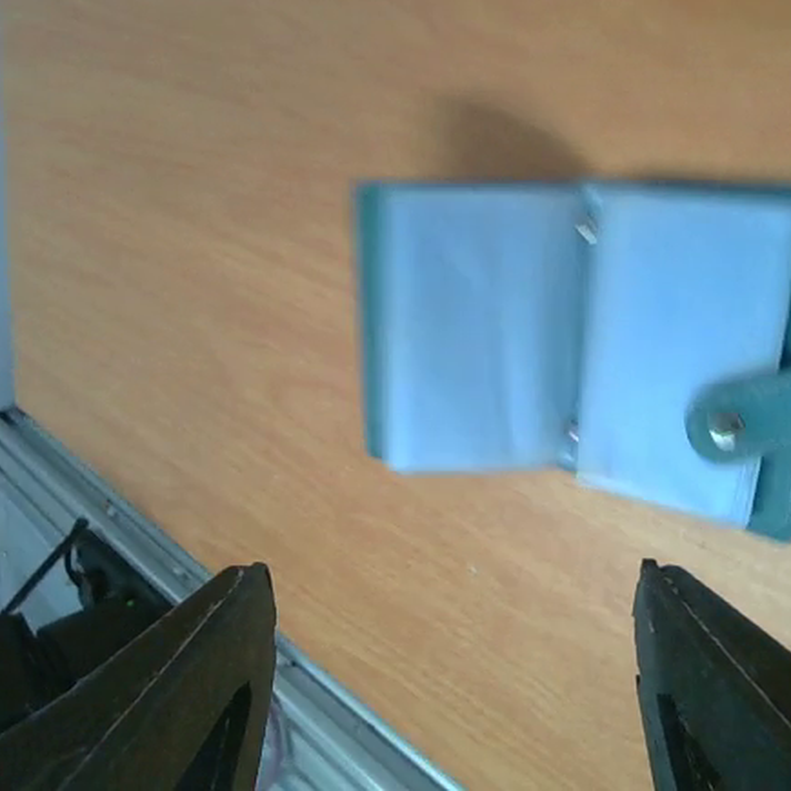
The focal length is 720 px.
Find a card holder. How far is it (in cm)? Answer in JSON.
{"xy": [626, 335], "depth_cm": 22.6}
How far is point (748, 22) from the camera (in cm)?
19.8
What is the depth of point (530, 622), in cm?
28.5
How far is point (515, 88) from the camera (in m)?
0.250
